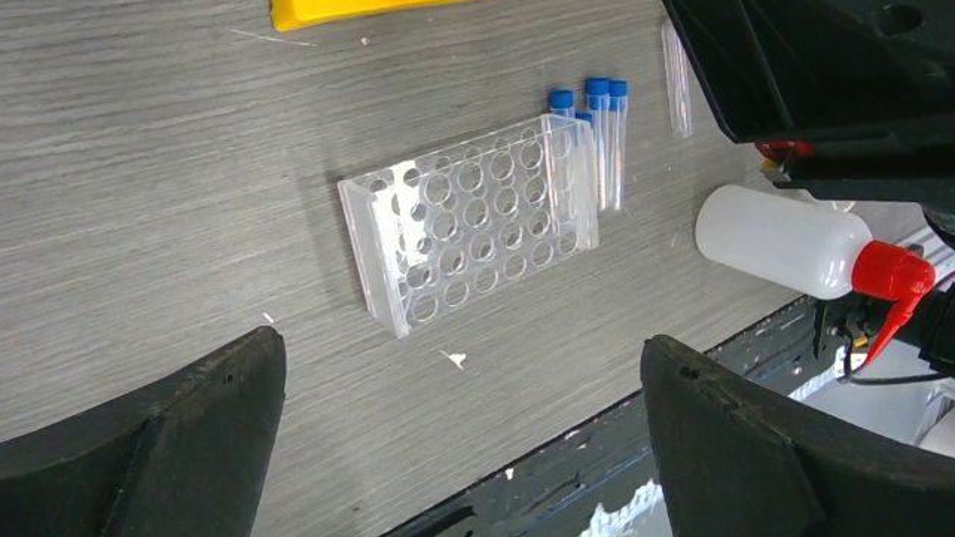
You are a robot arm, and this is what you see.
Does the bottle appear to the left or to the right of the grid rack near <473, 216> in the frame? -> Right.
So the gripper opens to 4 cm. Is the grid rack near <473, 216> too wide for it? Answer yes or no. -> Yes.
